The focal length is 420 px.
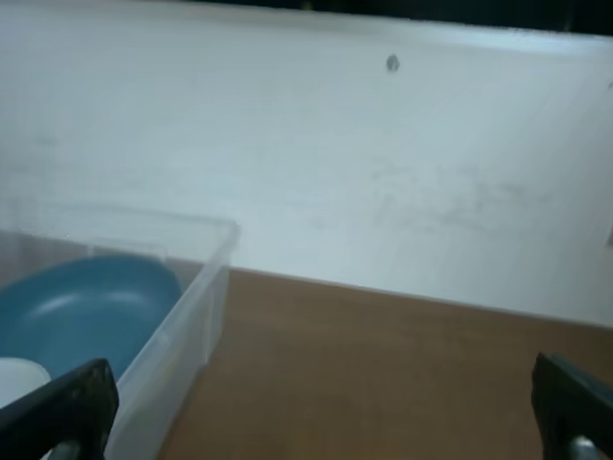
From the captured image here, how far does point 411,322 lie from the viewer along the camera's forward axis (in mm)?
573

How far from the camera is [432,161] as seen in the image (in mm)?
579

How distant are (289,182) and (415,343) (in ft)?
0.958

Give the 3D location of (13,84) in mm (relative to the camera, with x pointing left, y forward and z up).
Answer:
(466, 660, 230)

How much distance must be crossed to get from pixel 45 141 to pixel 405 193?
586 millimetres

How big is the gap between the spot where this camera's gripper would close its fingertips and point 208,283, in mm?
270

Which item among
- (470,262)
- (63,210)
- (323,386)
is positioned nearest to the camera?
(323,386)

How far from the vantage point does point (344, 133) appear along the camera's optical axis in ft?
1.938

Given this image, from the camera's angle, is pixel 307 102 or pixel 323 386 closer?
pixel 323 386

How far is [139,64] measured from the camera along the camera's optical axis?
612mm

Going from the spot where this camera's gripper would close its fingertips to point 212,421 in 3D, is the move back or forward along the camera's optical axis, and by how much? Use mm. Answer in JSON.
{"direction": "forward", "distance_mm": 284}

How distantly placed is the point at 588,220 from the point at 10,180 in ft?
3.011

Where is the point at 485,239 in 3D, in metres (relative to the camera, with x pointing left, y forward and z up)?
(-0.262, 0.599, -0.014)

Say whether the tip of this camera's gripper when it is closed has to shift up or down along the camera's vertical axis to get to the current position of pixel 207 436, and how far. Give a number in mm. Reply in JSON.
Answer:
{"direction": "down", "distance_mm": 146}

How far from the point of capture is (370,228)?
62.9 cm

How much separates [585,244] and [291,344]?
43.3 cm

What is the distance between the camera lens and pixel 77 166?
0.688 m

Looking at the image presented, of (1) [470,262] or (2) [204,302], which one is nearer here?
(2) [204,302]

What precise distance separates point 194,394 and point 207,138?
37.6 centimetres

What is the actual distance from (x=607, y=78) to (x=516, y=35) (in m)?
0.123

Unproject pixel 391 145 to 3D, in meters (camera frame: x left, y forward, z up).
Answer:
(-0.120, 0.583, 0.120)

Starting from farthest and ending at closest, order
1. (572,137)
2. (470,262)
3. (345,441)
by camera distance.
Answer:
(470,262) → (572,137) → (345,441)

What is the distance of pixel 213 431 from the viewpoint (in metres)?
0.368

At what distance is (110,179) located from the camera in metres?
0.684

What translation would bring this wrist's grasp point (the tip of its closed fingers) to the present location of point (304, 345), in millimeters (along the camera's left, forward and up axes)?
(4, 408, -105)

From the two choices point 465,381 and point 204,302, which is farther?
point 465,381

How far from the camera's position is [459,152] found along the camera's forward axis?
1.860 feet
